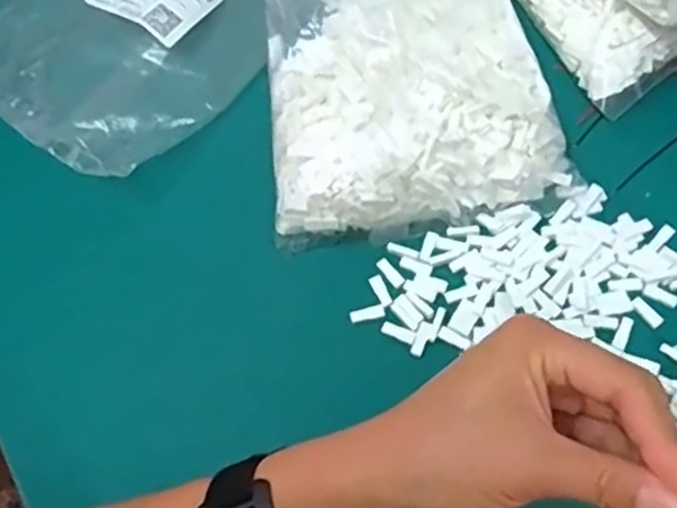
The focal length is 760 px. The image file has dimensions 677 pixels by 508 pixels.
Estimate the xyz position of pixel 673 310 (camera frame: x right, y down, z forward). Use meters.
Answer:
(0.190, 0.032, 0.417)

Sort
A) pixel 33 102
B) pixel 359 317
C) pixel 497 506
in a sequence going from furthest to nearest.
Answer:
pixel 33 102
pixel 359 317
pixel 497 506

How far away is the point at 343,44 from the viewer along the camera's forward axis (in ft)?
1.594

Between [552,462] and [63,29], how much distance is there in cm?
43.4

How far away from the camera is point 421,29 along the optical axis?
0.473m

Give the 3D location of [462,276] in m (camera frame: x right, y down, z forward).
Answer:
(0.073, 0.013, 0.438)

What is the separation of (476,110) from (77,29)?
28.1 centimetres

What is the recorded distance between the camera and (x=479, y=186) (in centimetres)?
44.3

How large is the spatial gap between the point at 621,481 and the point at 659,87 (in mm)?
313

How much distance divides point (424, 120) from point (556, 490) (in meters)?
0.233

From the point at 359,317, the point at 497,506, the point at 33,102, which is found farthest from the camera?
the point at 33,102

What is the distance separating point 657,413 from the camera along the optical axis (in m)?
0.270

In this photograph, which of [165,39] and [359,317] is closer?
[359,317]

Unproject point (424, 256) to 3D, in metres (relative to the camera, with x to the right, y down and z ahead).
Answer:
(0.051, 0.001, 0.445)

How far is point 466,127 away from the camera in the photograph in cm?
44.0

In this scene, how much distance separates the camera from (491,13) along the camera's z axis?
47.2cm

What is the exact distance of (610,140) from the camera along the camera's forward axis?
18.63 inches

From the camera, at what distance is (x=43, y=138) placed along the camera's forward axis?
48.7 centimetres

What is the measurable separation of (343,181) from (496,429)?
0.192 meters

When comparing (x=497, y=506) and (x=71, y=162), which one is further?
(x=71, y=162)

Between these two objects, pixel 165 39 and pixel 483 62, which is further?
pixel 165 39

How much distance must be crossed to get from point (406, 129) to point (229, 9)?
0.621 feet

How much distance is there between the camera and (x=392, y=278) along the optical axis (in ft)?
1.444
